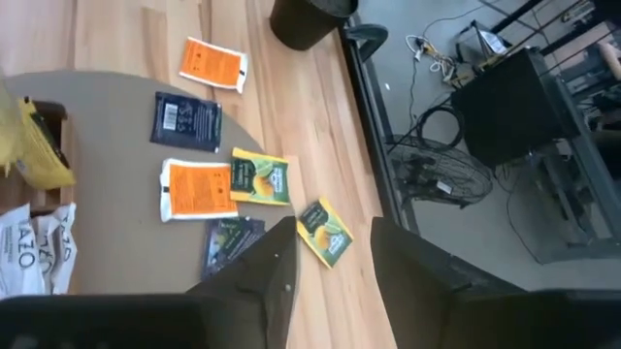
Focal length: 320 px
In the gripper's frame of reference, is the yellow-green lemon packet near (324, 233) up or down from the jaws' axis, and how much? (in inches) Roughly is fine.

6 down

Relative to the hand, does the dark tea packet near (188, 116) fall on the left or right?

left

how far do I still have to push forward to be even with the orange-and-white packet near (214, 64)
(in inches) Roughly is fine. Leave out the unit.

13

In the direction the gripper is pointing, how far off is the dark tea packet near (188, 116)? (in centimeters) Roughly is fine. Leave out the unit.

27

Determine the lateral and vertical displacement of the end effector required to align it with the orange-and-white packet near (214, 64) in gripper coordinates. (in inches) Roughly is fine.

5 left; 2 up

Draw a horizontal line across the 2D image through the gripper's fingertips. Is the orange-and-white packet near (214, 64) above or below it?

above

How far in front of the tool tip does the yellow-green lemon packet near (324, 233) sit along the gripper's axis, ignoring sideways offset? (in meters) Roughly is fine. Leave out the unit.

0.26

